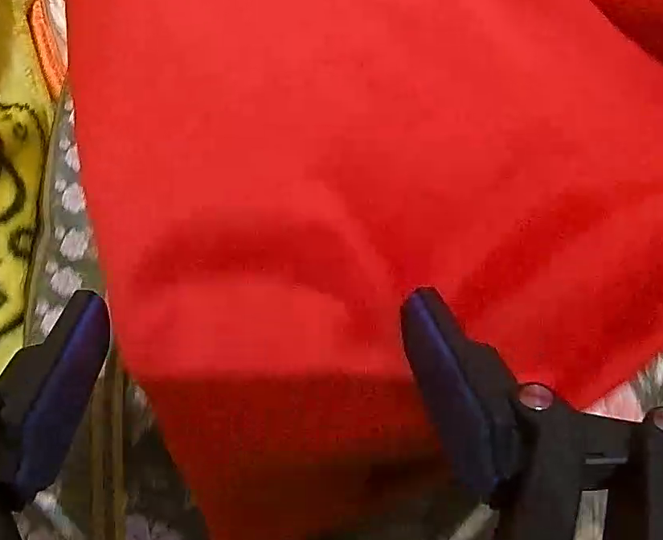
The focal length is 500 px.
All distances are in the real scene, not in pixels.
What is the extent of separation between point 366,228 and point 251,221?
2.8cm

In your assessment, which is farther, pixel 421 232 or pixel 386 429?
pixel 421 232

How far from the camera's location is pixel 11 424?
66mm

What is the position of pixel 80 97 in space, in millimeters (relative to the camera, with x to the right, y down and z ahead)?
(-72, -48, 123)

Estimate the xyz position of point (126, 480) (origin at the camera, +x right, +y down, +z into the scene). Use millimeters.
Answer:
(-53, 61, 120)

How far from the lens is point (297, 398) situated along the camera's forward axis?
10.1cm

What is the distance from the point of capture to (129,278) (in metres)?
0.107

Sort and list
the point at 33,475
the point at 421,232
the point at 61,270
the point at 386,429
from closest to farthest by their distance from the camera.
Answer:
the point at 33,475
the point at 386,429
the point at 421,232
the point at 61,270

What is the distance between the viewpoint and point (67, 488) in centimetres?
11.3

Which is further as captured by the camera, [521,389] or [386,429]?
[386,429]

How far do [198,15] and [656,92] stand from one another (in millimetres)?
159

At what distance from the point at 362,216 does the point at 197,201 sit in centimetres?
4.0

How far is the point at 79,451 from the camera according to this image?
0.118 metres

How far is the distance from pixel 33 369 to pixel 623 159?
0.527 feet

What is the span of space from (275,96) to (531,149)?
75 millimetres

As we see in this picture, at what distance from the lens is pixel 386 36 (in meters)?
0.141

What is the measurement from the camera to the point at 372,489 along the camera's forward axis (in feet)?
0.348

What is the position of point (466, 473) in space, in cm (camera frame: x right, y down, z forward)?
(2.4, 3.6, 7.8)

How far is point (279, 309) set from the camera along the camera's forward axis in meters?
0.107

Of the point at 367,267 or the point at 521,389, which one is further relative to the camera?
the point at 367,267

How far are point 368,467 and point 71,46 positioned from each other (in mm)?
149

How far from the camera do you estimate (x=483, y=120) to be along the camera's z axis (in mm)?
135

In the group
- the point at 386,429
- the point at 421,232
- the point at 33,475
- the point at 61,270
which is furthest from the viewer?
the point at 61,270
